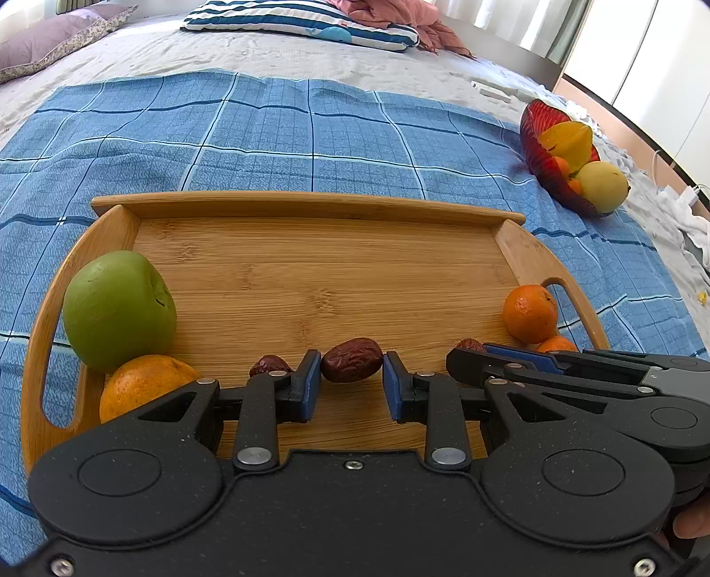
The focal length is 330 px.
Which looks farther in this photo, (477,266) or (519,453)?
(477,266)

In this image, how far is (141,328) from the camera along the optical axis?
12.0 cm

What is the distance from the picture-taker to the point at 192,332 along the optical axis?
6.52 inches

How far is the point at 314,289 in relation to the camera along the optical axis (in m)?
0.203

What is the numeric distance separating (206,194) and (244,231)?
0.128ft

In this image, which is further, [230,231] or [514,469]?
[230,231]

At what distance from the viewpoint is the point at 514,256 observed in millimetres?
264

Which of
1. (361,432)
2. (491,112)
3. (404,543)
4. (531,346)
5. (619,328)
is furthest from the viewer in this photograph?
(491,112)

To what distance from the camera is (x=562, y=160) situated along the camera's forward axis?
1.235 ft

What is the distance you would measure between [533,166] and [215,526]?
1.675 ft

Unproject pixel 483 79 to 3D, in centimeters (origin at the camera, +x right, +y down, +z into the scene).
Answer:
(37.3, -57.4, 77.0)

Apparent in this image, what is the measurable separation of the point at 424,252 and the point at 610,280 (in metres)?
0.257

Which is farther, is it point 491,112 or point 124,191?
point 491,112

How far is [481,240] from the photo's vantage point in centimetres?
27.4

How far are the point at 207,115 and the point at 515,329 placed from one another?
36.3 cm

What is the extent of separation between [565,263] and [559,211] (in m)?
0.126

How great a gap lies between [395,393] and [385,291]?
4.47 inches

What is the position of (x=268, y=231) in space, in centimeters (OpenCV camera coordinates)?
(-5.9, -3.3, 22.3)

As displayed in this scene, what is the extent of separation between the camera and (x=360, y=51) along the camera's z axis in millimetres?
692

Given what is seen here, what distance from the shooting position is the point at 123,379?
98mm

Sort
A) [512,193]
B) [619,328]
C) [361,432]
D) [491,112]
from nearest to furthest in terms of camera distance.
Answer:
[361,432] → [619,328] → [512,193] → [491,112]

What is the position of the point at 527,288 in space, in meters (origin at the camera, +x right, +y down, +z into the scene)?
(0.118, 0.006, 0.203)

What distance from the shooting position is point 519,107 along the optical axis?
0.720 m
